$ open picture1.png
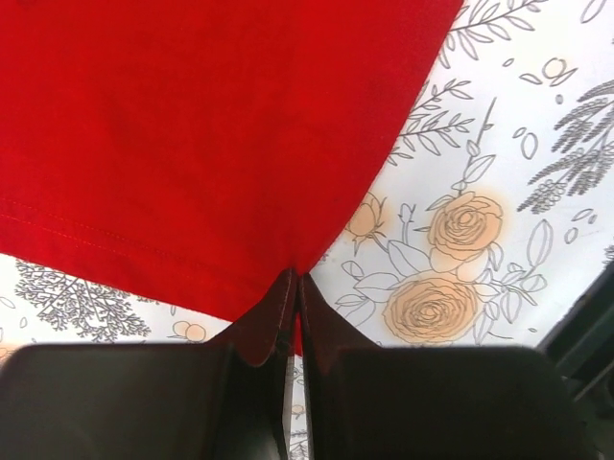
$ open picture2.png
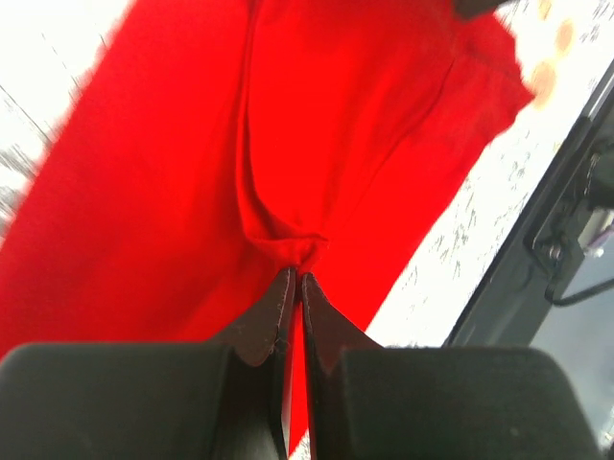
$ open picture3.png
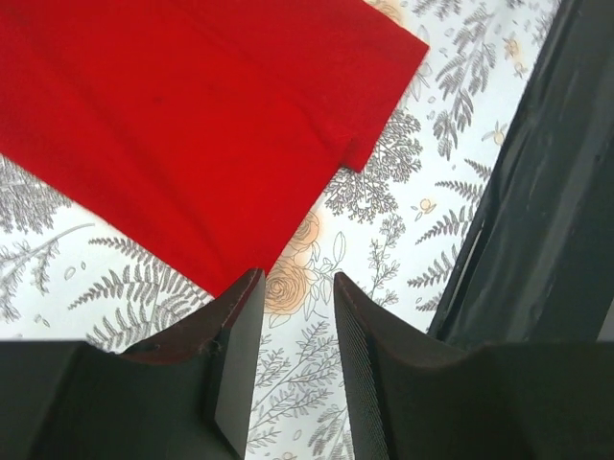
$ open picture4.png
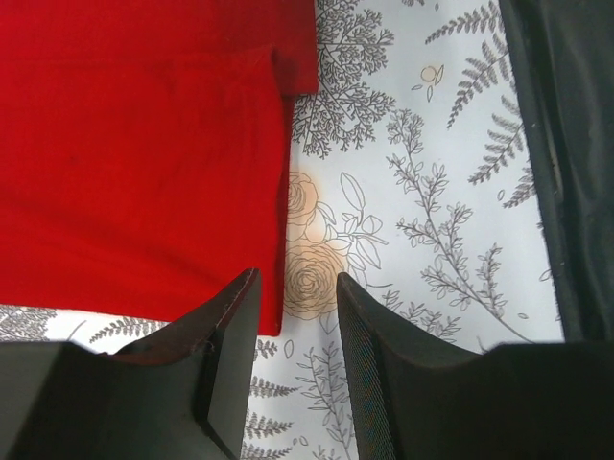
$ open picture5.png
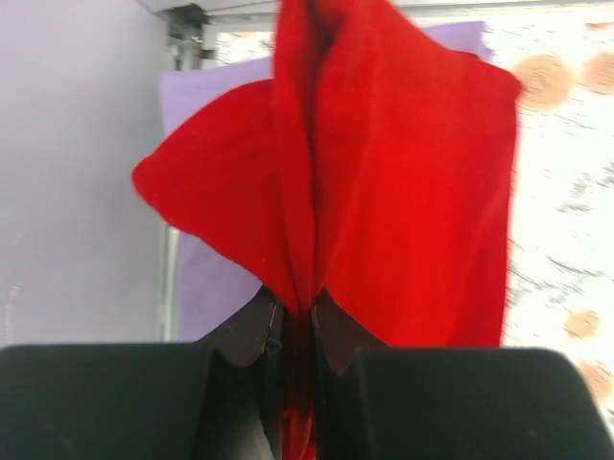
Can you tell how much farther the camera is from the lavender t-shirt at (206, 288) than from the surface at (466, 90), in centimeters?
6.3 cm
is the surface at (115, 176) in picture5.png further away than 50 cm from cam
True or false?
false
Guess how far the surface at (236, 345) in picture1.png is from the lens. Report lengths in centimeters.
7.7 cm
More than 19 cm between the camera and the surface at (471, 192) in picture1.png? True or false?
false
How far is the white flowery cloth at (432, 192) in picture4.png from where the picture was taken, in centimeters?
18.1 cm
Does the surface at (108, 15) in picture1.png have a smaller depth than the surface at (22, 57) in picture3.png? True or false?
true
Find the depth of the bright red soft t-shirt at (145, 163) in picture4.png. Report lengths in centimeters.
19.2 cm
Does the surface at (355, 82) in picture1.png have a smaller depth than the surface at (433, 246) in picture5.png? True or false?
true
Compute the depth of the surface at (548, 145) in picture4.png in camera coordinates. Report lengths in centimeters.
17.6 cm
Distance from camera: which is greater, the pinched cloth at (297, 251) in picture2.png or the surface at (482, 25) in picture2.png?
the surface at (482, 25) in picture2.png
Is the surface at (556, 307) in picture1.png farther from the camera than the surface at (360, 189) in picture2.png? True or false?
false
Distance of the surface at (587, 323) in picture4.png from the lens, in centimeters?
17.3 cm
